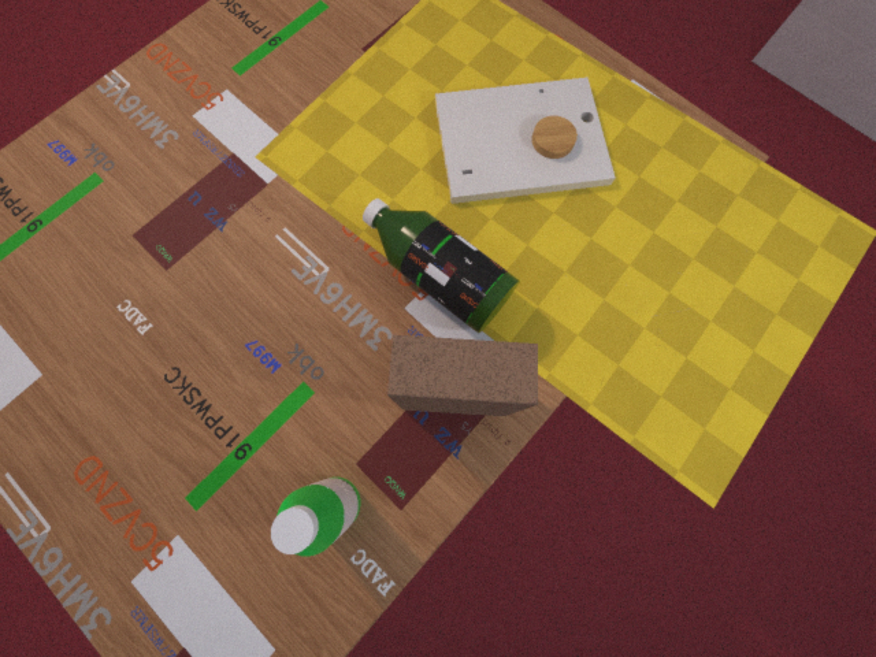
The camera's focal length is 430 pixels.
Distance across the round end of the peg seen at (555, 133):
0.052 m
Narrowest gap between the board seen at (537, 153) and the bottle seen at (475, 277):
0.048 m
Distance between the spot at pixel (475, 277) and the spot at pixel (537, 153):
0.207 m
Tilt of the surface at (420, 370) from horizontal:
0°
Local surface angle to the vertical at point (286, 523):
90°
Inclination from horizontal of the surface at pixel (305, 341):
0°
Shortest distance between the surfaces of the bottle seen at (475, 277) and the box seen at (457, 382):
0.036 m
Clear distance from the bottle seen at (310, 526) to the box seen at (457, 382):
0.088 m
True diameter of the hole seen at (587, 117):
0.016 m
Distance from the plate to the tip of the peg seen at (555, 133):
0.012 m
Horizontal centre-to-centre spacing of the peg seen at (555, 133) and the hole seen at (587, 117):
0.056 m
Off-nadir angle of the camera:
15°
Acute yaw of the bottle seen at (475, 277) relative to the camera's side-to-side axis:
39°
